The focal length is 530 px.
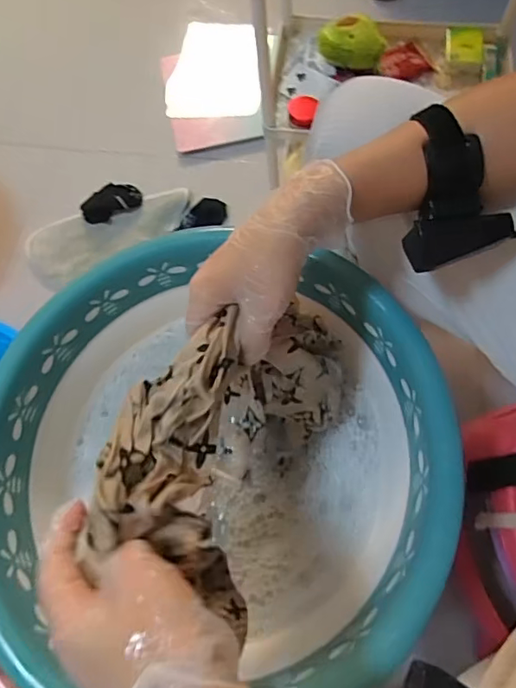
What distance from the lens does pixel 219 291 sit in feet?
1.134

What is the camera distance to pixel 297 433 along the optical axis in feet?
1.684

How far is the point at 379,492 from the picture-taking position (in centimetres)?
48.4

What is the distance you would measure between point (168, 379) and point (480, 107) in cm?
26.9

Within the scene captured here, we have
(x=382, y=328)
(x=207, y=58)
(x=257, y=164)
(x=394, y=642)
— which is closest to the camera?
(x=394, y=642)

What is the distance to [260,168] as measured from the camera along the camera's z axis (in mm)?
947

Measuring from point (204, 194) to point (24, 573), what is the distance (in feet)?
2.225

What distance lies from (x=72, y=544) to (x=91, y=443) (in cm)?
22.0

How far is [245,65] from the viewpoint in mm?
1066

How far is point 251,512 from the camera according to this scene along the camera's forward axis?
494 mm

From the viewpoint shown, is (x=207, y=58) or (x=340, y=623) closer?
(x=340, y=623)

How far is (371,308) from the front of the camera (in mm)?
450

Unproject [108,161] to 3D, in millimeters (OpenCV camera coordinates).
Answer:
(-277, -342, 961)

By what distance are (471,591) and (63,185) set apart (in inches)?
35.53

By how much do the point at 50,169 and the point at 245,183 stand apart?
1.218ft

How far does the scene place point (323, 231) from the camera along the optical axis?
33.5 centimetres

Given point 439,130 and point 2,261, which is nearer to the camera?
point 439,130

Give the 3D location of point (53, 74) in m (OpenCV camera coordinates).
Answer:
(-0.492, -0.648, 1.219)

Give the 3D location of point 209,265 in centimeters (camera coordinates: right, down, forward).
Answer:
(-3.1, -5.3, 34.7)

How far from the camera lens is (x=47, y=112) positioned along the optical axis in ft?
4.256

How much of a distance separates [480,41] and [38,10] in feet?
3.441

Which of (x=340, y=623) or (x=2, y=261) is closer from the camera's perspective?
(x=340, y=623)

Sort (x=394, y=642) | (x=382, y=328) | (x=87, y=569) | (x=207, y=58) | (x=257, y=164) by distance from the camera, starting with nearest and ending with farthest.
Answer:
1. (x=87, y=569)
2. (x=394, y=642)
3. (x=382, y=328)
4. (x=257, y=164)
5. (x=207, y=58)
